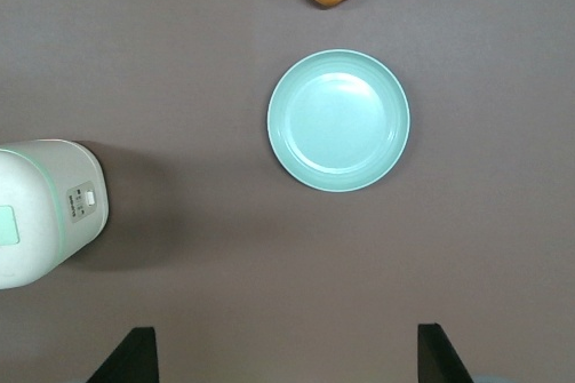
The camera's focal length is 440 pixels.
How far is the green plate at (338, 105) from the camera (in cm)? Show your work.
Actual size ≈ 19.8 cm
Opposite edges: (338, 49), (338, 191)
Apparent size = 191 − 49 = 142 px
Distance from the camera = focal length × actual size / apparent size = 440 × 19.8 / 142 = 61.4 cm
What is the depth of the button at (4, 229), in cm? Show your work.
Actual size ≈ 4.3 cm
Opposite edges: (0, 206), (7, 244)
Apparent size = √((7 − 0)² + (244 − 206)²) = 39 px
Distance from the camera = focal length × actual size / apparent size = 440 × 4.3 / 39 = 48.5 cm
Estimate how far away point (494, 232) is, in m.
0.66
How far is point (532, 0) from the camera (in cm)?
60.6
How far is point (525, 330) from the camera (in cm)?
68.9
